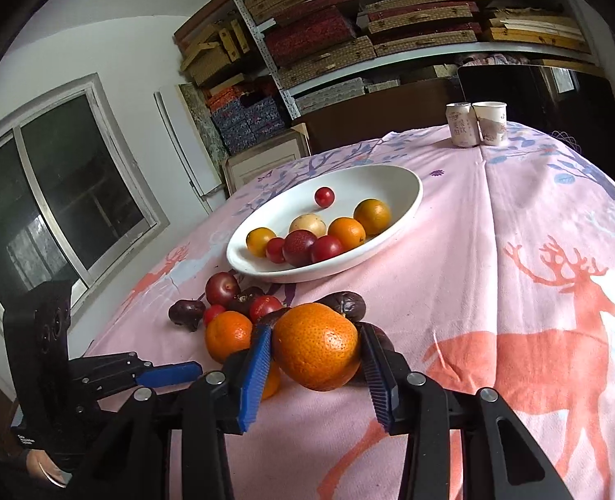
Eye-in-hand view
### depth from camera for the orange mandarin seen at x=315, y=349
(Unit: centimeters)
Approx. 10.1 cm

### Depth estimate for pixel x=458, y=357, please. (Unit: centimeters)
Approx. 12.1 cm

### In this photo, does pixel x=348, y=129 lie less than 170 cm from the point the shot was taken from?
Yes

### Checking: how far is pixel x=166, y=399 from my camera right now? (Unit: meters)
Approx. 0.065 m

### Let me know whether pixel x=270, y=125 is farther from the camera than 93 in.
No

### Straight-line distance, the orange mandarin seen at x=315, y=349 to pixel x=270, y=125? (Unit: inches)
Approx. 64.3 in

